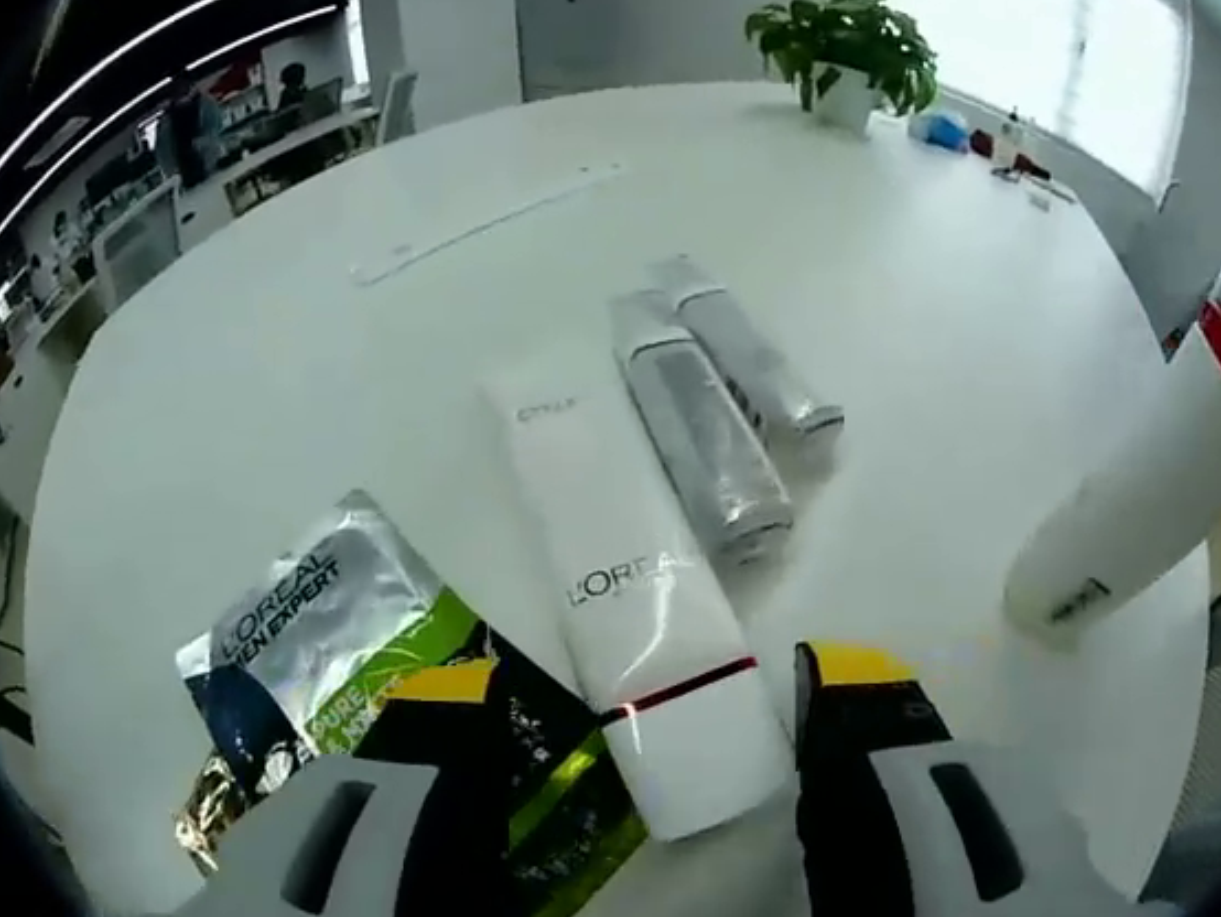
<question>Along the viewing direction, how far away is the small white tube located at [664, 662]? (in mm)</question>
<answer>I'd estimate 101 mm.</answer>
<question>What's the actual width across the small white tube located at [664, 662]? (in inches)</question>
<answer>Something like 1.6 in.</answer>
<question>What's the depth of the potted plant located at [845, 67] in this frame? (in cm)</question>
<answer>About 58.2 cm.</answer>
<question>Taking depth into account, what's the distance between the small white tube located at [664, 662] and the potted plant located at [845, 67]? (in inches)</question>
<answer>Approximately 36.6 in.</answer>
